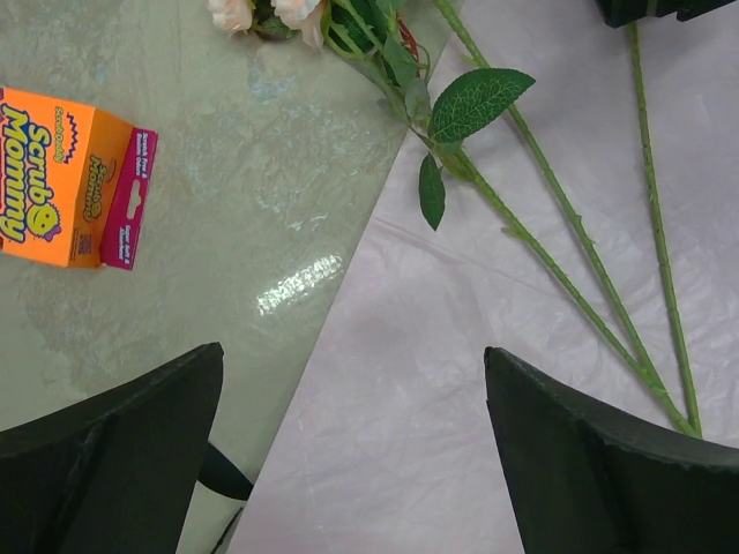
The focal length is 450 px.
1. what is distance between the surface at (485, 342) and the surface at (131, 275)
It's about 25.3cm.
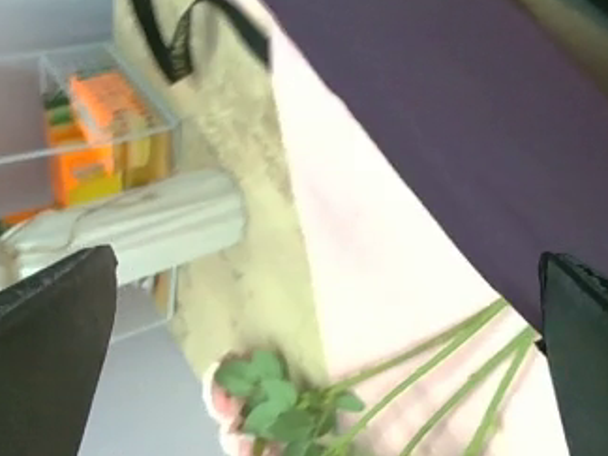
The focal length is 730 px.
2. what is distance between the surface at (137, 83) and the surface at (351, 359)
It's about 42.3cm.
